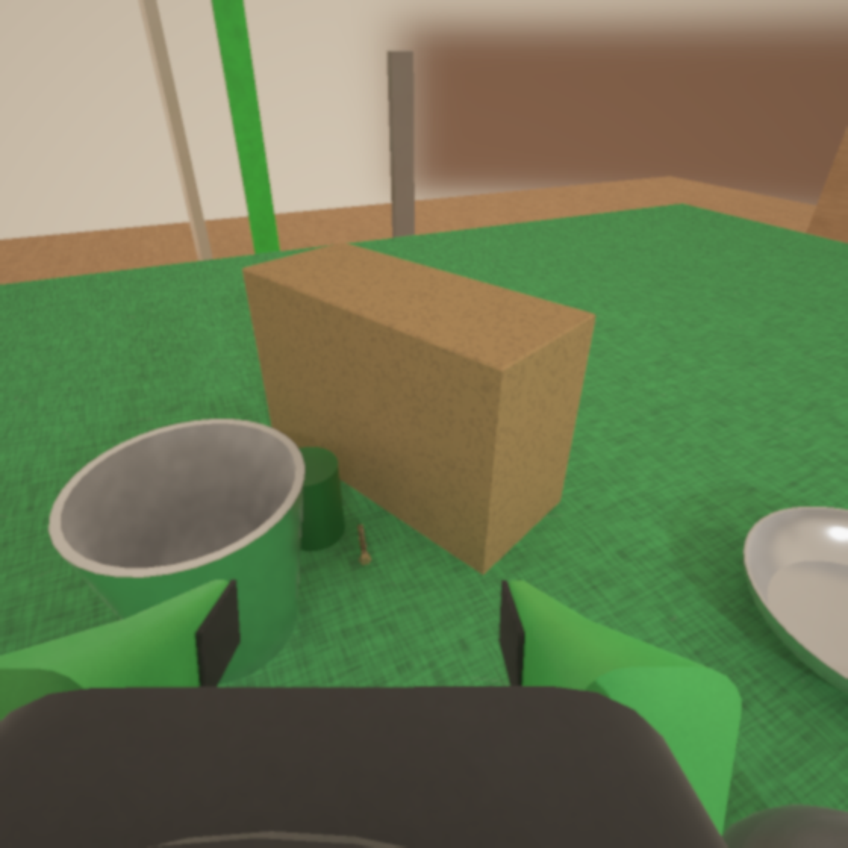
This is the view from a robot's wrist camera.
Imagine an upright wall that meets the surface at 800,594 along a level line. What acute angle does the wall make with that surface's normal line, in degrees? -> 0 degrees
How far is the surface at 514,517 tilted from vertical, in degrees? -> 0 degrees
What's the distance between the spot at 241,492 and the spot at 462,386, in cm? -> 10.6 centimeters
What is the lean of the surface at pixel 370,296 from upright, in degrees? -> 90 degrees
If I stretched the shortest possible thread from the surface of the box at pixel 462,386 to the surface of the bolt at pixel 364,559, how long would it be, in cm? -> 1.7 centimeters
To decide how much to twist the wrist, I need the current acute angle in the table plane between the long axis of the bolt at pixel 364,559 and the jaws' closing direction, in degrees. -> 79 degrees
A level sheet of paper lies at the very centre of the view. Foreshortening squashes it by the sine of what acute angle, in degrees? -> 34 degrees
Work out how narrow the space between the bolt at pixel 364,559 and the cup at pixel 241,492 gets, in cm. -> 3.2 centimeters
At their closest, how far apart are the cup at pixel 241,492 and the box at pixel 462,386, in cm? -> 5.2 centimeters
